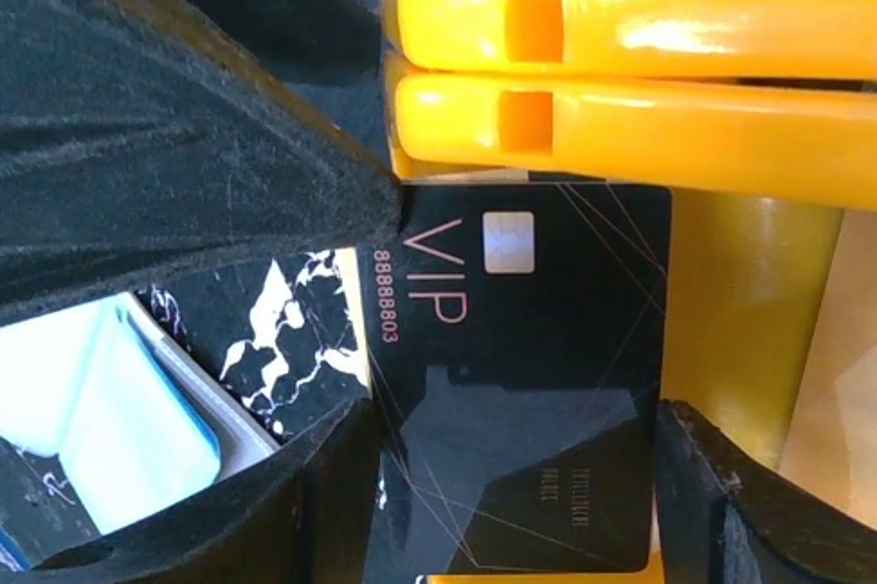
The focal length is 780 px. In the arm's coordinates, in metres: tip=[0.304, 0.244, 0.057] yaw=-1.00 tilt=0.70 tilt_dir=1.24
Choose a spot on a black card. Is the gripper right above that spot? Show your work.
Black card: pixel (515, 283)
Spot straight below the gripper: (516, 415)
Gap right in the picture ~ 0.004 m
Gap up in the picture ~ 0.029 m
Picture right, in the arm's axes = (cos(yaw), sin(yaw)) = (cos(-1.00), sin(-1.00)) = (0.540, -0.841)
Picture up, in the arm's axes = (-sin(yaw), cos(yaw)) = (0.841, 0.540)
Move = gap right * picture right + gap up * picture up = 0.004 * (0.540, -0.841) + 0.029 * (0.841, 0.540) = (0.027, 0.012) m
Goal = tip + move = (0.304, 0.244) + (0.027, 0.012) = (0.331, 0.256) m
Distance to move = sqrt(0.027**2 + 0.012**2) = 0.030 m
Lined up (within 0.02 m)? 0.030 >= 0.02, so no
